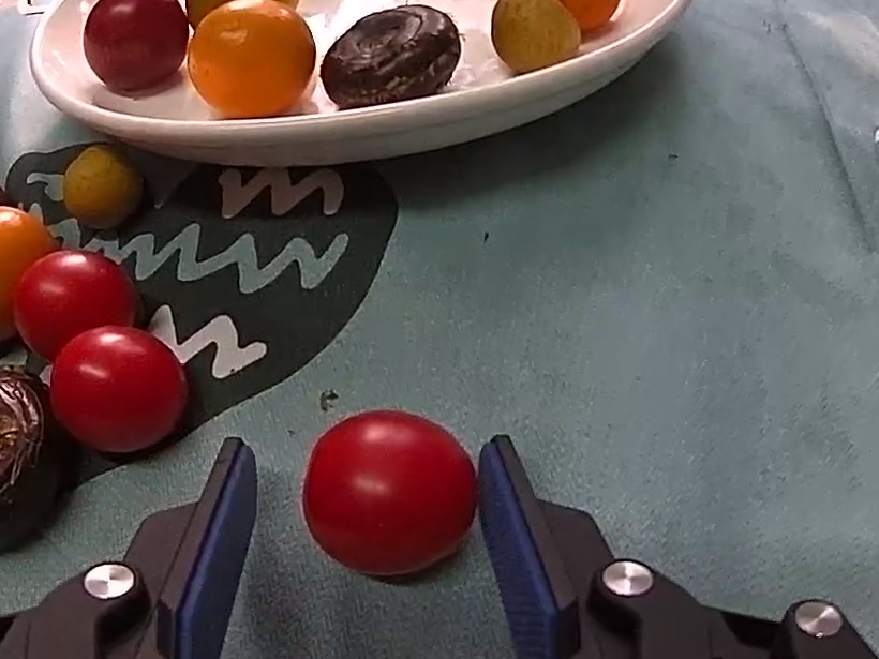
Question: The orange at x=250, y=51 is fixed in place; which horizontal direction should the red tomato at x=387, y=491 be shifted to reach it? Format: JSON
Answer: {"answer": "left"}

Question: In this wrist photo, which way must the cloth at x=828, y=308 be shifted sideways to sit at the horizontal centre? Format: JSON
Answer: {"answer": "left"}

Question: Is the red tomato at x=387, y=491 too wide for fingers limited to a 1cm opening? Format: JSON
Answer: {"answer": true}

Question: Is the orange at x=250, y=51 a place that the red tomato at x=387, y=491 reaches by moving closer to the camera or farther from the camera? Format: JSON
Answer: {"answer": "farther"}

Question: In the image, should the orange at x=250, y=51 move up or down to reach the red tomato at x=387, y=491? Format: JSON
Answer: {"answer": "down"}

